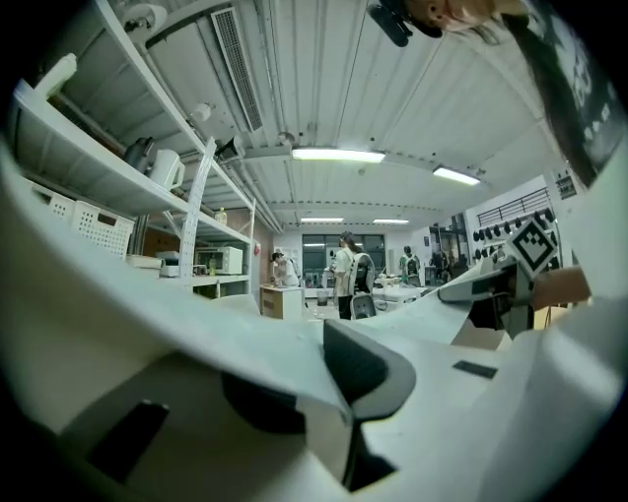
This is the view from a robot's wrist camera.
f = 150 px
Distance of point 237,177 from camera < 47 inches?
no
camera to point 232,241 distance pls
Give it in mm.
Close to 1659 millimetres.
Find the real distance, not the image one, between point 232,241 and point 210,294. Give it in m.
About 0.665 metres.
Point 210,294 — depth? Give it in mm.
It's 1320 millimetres away.
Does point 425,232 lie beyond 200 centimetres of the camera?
yes
